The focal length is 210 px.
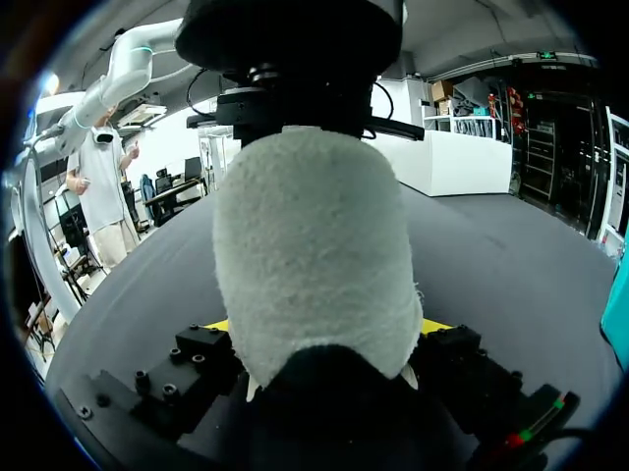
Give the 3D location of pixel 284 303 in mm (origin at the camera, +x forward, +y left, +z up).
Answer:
(55, 13, -18)

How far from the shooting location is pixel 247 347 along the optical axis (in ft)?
0.194

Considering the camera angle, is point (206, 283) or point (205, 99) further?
point (205, 99)

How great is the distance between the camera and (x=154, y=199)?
1.330 meters

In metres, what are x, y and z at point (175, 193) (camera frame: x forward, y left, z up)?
(1.435, 1.375, 0.427)

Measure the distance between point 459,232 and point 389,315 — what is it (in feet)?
0.819

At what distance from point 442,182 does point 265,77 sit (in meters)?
0.412

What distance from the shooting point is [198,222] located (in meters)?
0.404

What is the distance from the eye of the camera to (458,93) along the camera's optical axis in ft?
7.553

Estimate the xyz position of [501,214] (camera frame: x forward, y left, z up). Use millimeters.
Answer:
(289, -328, 52)

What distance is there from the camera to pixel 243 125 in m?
0.089

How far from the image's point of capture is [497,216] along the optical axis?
284 millimetres

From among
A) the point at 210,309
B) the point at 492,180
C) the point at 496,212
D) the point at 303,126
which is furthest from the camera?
the point at 492,180

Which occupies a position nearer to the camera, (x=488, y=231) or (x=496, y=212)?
(x=488, y=231)

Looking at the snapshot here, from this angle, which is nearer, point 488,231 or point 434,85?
point 488,231

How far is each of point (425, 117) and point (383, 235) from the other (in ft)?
17.021

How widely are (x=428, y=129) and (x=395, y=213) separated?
203.80 inches

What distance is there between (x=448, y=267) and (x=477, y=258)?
0.151 feet

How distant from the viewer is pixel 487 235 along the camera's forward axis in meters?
0.228

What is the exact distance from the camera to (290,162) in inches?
2.11

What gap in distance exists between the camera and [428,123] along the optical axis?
381.6 cm

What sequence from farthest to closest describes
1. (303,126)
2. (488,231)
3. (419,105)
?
1. (419,105)
2. (488,231)
3. (303,126)

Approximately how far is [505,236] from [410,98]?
511.7 cm
